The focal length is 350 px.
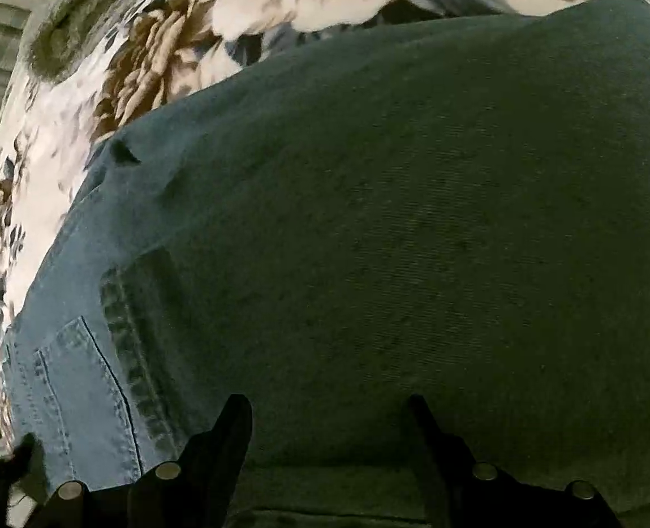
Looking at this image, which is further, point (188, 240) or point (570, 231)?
point (188, 240)

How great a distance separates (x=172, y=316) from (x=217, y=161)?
0.241ft

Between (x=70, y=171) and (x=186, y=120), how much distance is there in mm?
172

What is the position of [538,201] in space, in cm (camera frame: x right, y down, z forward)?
(6.8, -2.2, 9.6)

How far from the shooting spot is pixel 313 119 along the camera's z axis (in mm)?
133

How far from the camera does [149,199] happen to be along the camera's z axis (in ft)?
0.534

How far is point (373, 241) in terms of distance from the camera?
0.117 m

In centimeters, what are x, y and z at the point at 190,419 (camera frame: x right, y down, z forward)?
(-6.1, 6.8, 13.7)

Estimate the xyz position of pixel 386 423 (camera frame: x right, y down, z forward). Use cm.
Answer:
(2.0, 5.2, 10.4)

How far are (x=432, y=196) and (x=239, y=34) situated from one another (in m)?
0.161

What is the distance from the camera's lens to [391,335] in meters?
0.109

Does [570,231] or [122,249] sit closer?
[570,231]

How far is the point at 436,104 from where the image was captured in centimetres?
11.4

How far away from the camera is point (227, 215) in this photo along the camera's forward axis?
14.4 centimetres

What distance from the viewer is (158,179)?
16.2cm

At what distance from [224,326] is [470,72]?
0.460ft

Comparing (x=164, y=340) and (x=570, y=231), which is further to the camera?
(x=164, y=340)

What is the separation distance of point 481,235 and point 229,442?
0.325ft

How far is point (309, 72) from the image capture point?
13.9 centimetres

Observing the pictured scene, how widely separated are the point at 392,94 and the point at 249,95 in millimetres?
69

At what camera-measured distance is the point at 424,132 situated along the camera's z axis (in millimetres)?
115
